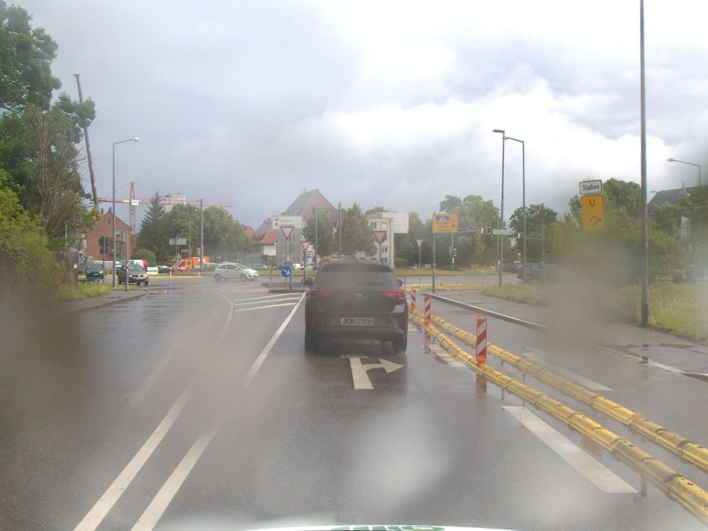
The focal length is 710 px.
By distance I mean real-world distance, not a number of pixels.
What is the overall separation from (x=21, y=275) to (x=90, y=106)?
55.1ft

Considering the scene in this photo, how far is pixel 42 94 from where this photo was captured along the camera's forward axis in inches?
1472

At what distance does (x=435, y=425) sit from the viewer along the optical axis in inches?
413

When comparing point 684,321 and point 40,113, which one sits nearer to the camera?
point 684,321

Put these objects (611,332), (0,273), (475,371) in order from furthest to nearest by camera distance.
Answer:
1. (0,273)
2. (611,332)
3. (475,371)

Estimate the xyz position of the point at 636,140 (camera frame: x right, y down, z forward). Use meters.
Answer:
(7.20, -3.04, 18.23)

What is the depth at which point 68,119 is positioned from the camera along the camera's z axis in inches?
1489

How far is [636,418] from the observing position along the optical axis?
6.96 m

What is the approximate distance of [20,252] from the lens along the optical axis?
24894mm

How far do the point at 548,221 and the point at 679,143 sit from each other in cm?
366

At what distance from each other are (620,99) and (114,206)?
3908 cm

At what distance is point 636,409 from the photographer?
7.31 m

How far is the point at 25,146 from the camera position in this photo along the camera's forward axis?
1236 inches

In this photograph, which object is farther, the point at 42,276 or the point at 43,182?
the point at 43,182

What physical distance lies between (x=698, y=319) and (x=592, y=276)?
2461 centimetres

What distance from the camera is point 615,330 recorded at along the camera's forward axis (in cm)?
1592

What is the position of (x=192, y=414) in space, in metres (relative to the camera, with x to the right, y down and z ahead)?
(-1.61, 1.42, 7.12)

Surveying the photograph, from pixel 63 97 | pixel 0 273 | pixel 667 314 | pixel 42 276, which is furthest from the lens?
pixel 63 97

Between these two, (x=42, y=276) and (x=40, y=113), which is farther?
(x=40, y=113)

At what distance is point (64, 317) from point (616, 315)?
631 inches

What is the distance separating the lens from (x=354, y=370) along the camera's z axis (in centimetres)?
1111

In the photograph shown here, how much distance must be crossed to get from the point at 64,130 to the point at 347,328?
26.6m

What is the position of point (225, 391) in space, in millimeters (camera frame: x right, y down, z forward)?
(-1540, 1430, 8516)
